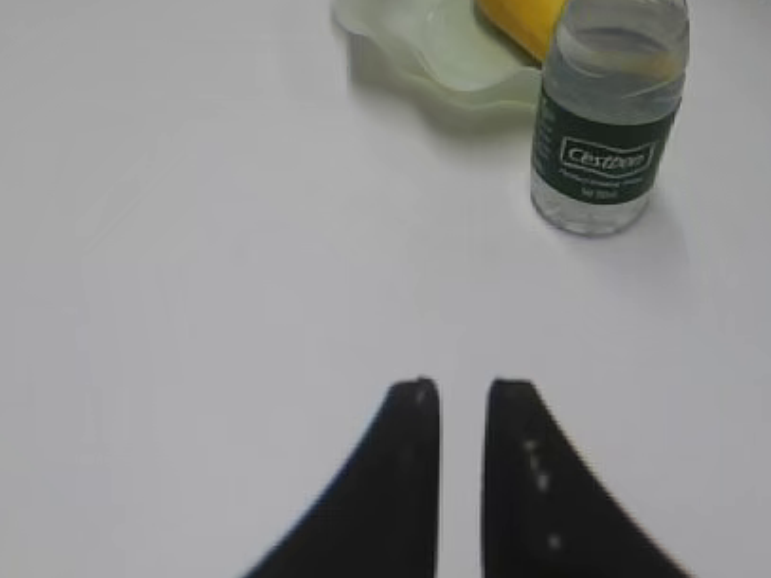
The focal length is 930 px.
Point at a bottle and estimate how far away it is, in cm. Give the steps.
Position in the image: (618, 52)
Edges: (550, 50), (684, 68)
Size in pixels = √((684 − 550)² + (68 − 50)²) = 135 px
True size ≈ 5.7 cm
Depth = focal length × true size ÷ size in pixels = 930 × 5.7 ÷ 135 = 39.3 cm
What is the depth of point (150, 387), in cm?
39.6
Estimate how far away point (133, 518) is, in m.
0.36
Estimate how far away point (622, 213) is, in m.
0.46
